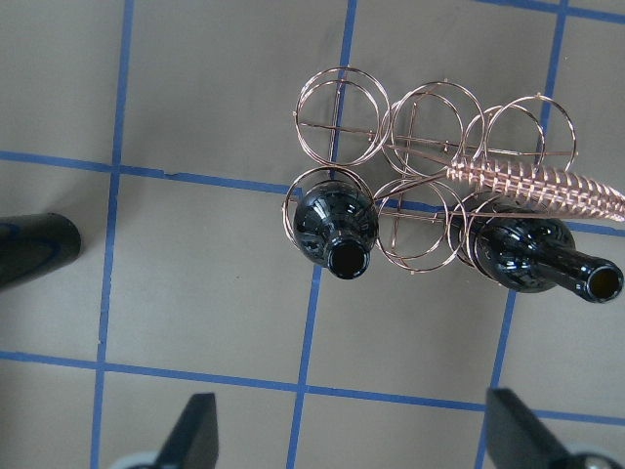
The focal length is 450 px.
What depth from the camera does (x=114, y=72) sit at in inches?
19.94

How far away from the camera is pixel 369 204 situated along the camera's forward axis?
0.382 meters

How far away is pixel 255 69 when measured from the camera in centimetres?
51.0

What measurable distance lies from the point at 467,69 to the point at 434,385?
0.379 meters

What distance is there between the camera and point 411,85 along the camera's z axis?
0.517 m

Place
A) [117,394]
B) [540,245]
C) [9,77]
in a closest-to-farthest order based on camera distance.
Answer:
[540,245] < [9,77] < [117,394]

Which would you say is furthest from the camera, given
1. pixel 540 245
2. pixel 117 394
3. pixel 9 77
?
pixel 117 394

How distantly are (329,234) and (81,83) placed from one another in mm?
367

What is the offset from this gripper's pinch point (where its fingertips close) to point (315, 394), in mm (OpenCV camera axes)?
(-10, 140, 402)

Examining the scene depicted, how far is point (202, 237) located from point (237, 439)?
25.6 centimetres

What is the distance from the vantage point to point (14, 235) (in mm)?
418

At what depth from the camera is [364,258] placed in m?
0.280

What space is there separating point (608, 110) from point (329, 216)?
0.396m

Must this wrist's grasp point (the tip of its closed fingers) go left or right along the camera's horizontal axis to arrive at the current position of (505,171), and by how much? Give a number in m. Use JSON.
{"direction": "right", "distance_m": 0.077}

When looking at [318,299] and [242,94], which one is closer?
[242,94]

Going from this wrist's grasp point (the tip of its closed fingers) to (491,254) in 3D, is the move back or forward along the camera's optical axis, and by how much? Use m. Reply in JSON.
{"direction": "forward", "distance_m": 0.231}

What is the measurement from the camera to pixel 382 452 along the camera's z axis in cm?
57.5

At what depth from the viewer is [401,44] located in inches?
20.09

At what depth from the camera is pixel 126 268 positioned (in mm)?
536

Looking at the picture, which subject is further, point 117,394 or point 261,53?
point 117,394

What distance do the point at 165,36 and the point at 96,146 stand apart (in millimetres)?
146

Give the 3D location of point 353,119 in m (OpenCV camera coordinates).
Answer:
(0.044, -0.132, 0.520)

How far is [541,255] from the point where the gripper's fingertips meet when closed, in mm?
250

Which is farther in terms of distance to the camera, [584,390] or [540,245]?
[584,390]

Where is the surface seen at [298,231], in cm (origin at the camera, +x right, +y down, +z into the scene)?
(-1.3, -0.3, 37.2)

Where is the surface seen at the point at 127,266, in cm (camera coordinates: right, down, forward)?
(-22.1, 3.7, 53.6)

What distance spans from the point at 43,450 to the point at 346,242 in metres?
0.528
